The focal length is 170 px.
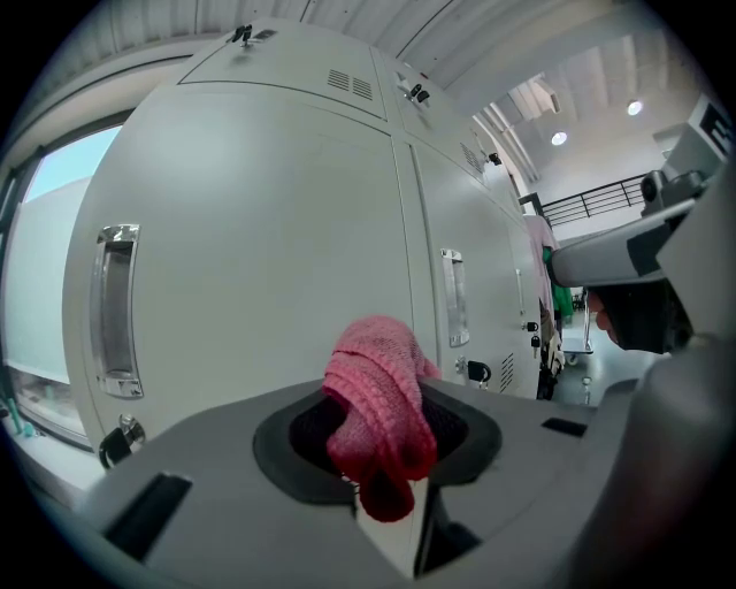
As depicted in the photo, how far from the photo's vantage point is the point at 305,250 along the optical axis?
11.1cm

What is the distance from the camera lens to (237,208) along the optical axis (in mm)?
90

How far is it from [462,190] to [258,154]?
278 millimetres

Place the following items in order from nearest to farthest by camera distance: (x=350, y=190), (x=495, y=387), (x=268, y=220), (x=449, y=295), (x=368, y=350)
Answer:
(x=368, y=350) → (x=268, y=220) → (x=350, y=190) → (x=449, y=295) → (x=495, y=387)

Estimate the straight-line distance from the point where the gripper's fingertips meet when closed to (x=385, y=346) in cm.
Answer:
3.5

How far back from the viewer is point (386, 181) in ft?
0.507

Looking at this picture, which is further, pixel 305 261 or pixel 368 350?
pixel 305 261

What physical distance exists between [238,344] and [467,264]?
0.808 ft

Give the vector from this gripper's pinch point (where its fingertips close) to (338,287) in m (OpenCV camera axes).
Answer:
(-0.030, -0.057, 0.010)

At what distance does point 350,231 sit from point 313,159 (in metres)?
0.071

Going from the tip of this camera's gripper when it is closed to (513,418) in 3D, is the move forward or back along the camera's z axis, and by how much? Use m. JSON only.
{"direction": "back", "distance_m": 0.064}

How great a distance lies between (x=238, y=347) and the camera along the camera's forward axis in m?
0.085

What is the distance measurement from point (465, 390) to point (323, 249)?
0.122m

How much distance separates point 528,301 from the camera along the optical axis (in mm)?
365

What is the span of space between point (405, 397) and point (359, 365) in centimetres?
2.7

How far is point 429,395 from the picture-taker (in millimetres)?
77

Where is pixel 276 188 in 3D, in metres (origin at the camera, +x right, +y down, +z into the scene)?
(-0.067, -0.074, 0.103)

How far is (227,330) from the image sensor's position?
8.3 cm

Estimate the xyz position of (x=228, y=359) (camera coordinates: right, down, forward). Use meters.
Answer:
(-0.083, 0.039, 0.081)

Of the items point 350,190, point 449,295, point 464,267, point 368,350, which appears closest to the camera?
point 368,350

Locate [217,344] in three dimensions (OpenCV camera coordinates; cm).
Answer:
(-8.8, 3.0, 7.9)

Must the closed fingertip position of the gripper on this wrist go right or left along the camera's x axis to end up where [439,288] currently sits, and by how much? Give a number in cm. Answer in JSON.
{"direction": "right", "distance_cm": 6.4}

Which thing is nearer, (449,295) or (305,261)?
(305,261)

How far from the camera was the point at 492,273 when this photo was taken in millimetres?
247

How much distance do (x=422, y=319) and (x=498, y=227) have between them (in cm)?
30.3

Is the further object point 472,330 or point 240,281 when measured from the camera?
point 472,330

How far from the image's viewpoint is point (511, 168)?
364.0cm
